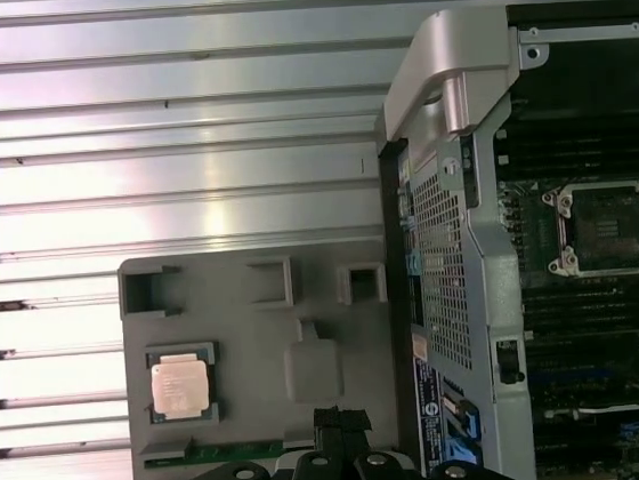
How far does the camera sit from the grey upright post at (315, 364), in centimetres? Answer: That's 22.6 cm.
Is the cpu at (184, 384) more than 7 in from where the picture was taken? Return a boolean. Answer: True
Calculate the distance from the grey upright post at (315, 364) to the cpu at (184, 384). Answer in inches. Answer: Close to 6.4 in.
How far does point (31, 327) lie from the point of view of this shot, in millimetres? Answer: I'd estimate 363 mm.
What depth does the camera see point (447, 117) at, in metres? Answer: About 0.227 m from the camera.
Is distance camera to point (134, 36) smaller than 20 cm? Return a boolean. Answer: False
